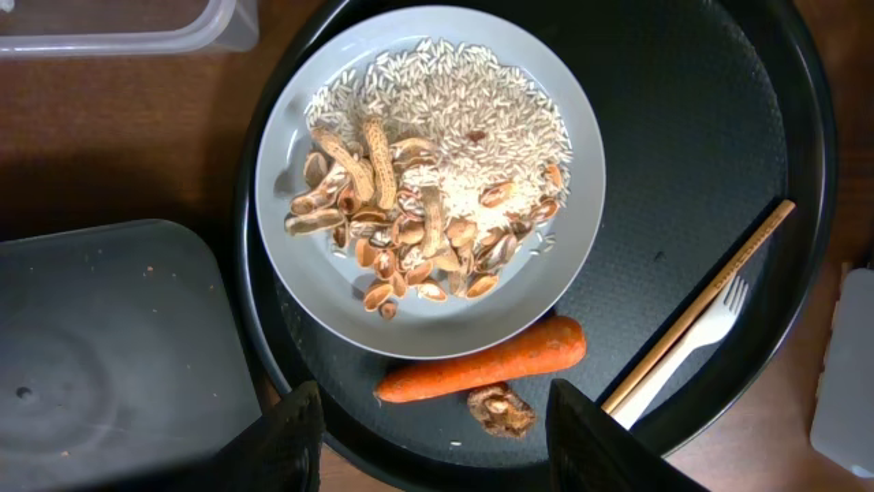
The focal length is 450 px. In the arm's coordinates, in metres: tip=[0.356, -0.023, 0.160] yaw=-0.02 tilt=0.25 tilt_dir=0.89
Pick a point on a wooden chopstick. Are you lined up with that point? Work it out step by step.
Wooden chopstick: pixel (784, 209)
Where the gripper would land: (393, 239)
Offset right in the picture ≈ 0.260 m
Offset up in the picture ≈ 0.009 m
Picture right, in the arm's axes = (cos(yaw), sin(yaw)) = (cos(-0.02), sin(-0.02)) = (1.000, -0.020)
Picture up, in the arm's axes = (-sin(yaw), cos(yaw)) = (0.020, 1.000)
Move = offset right * picture right + offset up * picture up = 0.260 * (1.000, -0.020) + 0.009 * (0.020, 1.000) = (0.260, 0.004) m
Target = tip + move = (0.356, -0.023) + (0.260, 0.004) = (0.616, -0.019) m
Length of the move = sqrt(0.260^2 + 0.004^2) = 0.260 m
Lined up (within 0.02 m)? 0.260 >= 0.02, so no
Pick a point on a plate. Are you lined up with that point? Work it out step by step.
Plate: pixel (451, 328)
Where the gripper would land: (393, 239)
Offset right in the picture ≈ 0.035 m
Offset up in the picture ≈ -0.059 m
Picture right, in the arm's axes = (cos(yaw), sin(yaw)) = (cos(-0.02), sin(-0.02)) = (1.000, -0.020)
Picture up, in the arm's axes = (-sin(yaw), cos(yaw)) = (0.020, 1.000)
Move = offset right * picture right + offset up * picture up = 0.035 * (1.000, -0.020) + (-0.059) * (0.020, 1.000) = (0.034, -0.060) m
Target = tip + move = (0.356, -0.023) + (0.034, -0.060) = (0.390, -0.083) m
Length of the move = sqrt(0.034^2 + (-0.060)^2) = 0.069 m
Lined up (within 0.02 m)? 0.069 >= 0.02, so no
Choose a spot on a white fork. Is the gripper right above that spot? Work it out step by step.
White fork: pixel (712, 327)
Where the gripper would land: (393, 239)
Offset right in the picture ≈ 0.217 m
Offset up in the picture ≈ -0.071 m
Picture right, in the arm's axes = (cos(yaw), sin(yaw)) = (cos(-0.02), sin(-0.02)) = (1.000, -0.020)
Picture up, in the arm's axes = (-sin(yaw), cos(yaw)) = (0.020, 1.000)
Move = offset right * picture right + offset up * picture up = 0.217 * (1.000, -0.020) + (-0.071) * (0.020, 1.000) = (0.216, -0.075) m
Target = tip + move = (0.356, -0.023) + (0.216, -0.075) = (0.572, -0.098) m
Length of the move = sqrt(0.216^2 + (-0.075)^2) = 0.229 m
Lined up (within 0.02 m)? 0.229 >= 0.02, so no
